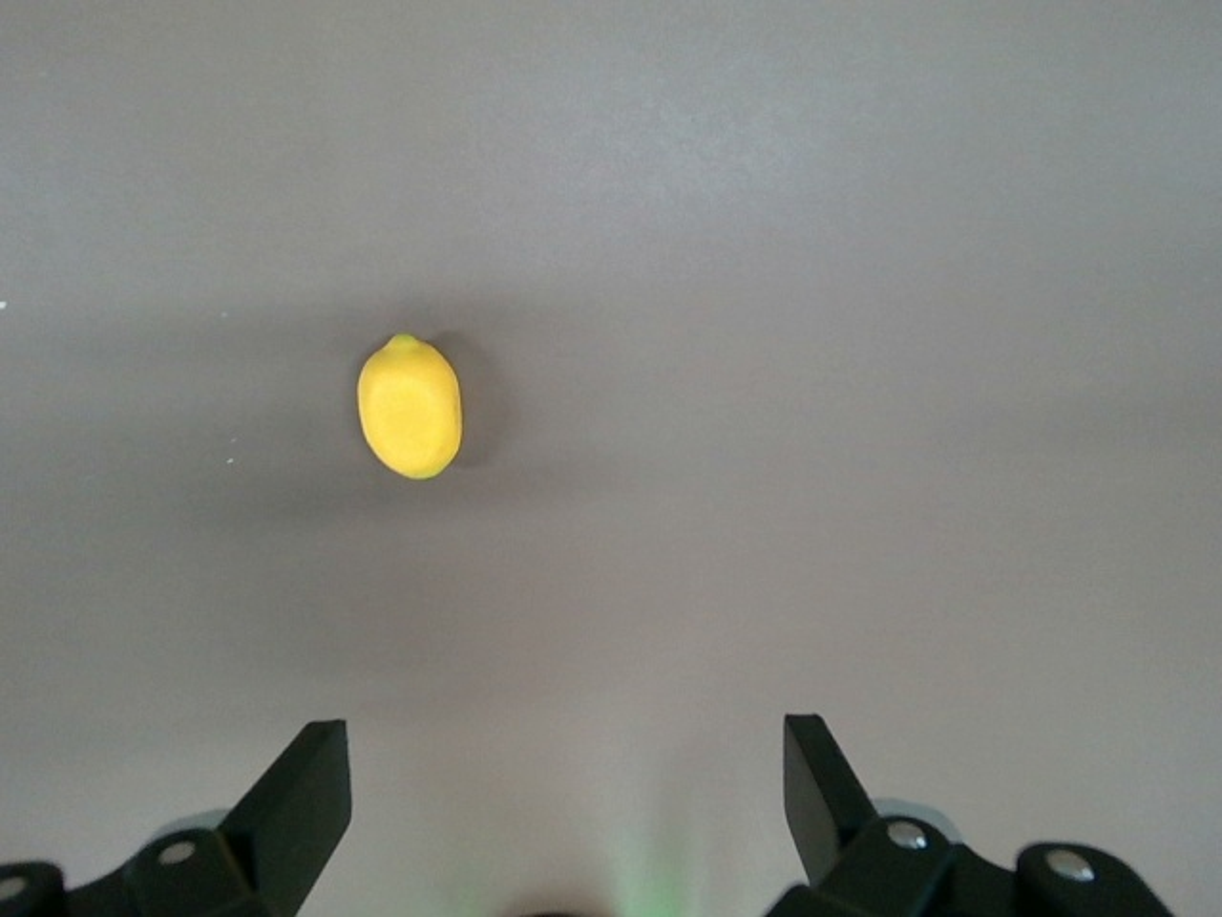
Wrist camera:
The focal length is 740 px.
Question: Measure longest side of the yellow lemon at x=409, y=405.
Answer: 3.4 inches

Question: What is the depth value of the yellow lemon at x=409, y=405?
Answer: 17.3 inches

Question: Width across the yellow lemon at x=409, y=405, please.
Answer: 2.3 inches

